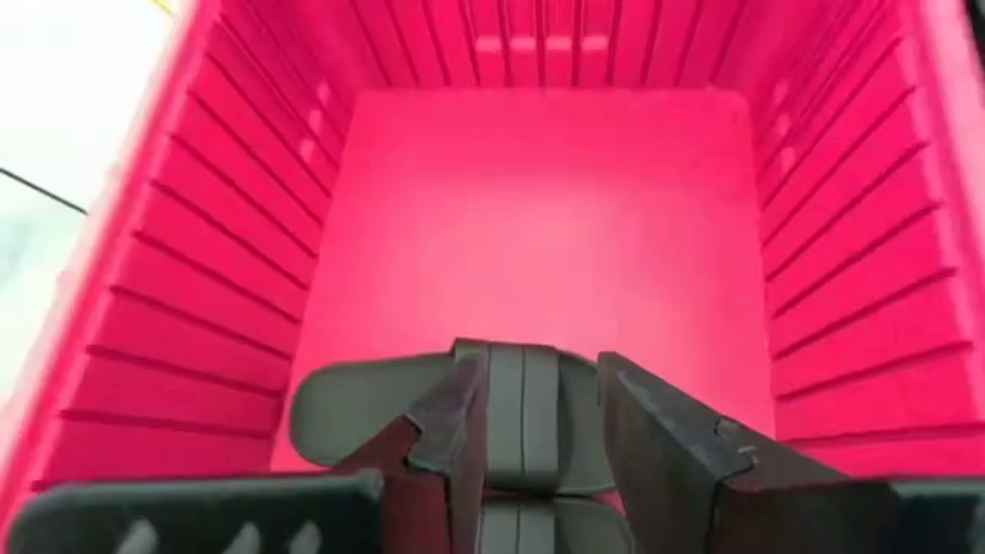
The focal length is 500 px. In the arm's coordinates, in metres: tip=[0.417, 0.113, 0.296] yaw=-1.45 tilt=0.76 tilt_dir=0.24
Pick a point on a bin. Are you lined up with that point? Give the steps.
Bin: at (654, 179)
Going straight down, the gripper lands at: (554, 452)
Gap right in the picture ≈ 0.100 m
Gap up in the picture ≈ 0.236 m
Picture right, in the arm's axes = (cos(yaw), sin(yaw)) = (cos(-1.45), sin(-1.45)) = (0.121, -0.993)
Picture up, in the arm's axes = (-sin(yaw), cos(yaw)) = (0.993, 0.121)
Move = gap right × picture right + gap up × picture up = 0.100 × (0.121, -0.993) + 0.236 × (0.993, 0.121) = (0.246, -0.071) m
Goal = tip + move = (0.417, 0.113) + (0.246, -0.071) = (0.663, 0.042) m
Distance to move = √(0.246² + (-0.071)²) = 0.256 m
Lined up (within 0.02 m)? 0.256 ≥ 0.02, so no
